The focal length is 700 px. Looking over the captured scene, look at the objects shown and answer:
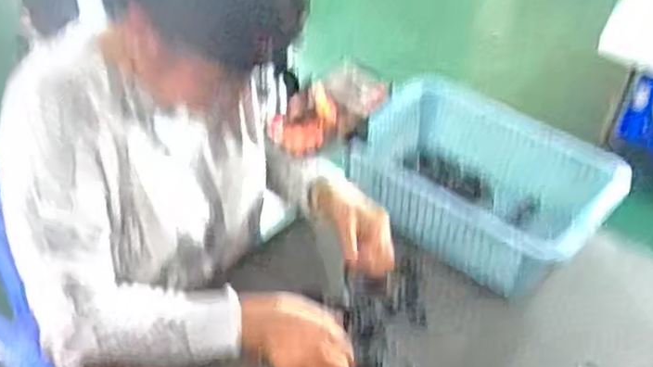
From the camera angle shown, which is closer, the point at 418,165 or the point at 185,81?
the point at 185,81

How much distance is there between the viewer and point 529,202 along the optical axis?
1139 mm

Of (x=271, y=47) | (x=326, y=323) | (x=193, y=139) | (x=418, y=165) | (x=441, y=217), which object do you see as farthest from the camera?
(x=418, y=165)

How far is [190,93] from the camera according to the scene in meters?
0.779

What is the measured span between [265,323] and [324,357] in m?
0.077

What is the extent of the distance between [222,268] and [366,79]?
1.096ft

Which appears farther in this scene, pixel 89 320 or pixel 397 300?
pixel 397 300

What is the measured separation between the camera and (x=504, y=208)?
1.155 meters

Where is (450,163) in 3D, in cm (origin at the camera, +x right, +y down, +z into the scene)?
(21.9, -3.5, 123.6)

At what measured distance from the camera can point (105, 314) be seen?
30.29 inches

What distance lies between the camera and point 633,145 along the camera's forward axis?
8.383 ft

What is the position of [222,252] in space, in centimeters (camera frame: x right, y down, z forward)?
(-14.0, 9.3, 92.7)

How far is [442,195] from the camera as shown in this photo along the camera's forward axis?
1.020 m

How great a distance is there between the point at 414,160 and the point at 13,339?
70.2cm

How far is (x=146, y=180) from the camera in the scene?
82.6 cm

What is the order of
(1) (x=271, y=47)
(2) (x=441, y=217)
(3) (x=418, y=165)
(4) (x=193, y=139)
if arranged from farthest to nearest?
(3) (x=418, y=165) > (2) (x=441, y=217) > (4) (x=193, y=139) > (1) (x=271, y=47)

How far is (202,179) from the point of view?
905mm

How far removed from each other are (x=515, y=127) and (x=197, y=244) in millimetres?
604

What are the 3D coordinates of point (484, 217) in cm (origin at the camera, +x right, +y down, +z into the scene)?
(22.1, 4.7, 97.7)

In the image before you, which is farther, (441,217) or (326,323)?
(441,217)

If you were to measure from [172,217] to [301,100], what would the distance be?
22.6 cm

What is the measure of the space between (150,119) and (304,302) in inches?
11.24

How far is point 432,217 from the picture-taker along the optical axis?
1026 millimetres
